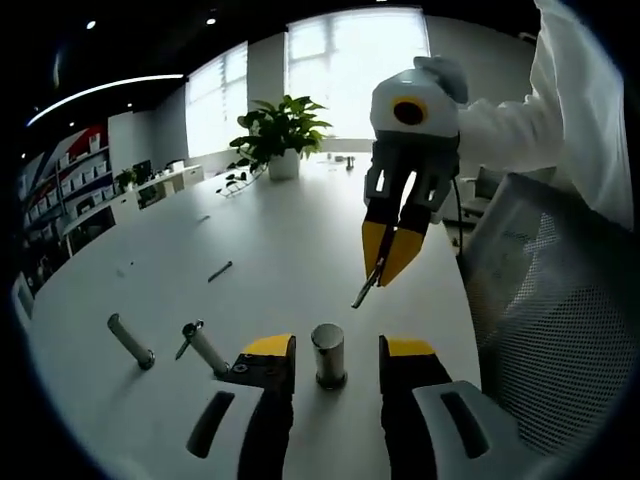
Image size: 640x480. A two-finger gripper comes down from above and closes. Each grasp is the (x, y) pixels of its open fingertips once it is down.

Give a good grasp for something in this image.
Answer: [[299, 361], [358, 357]]

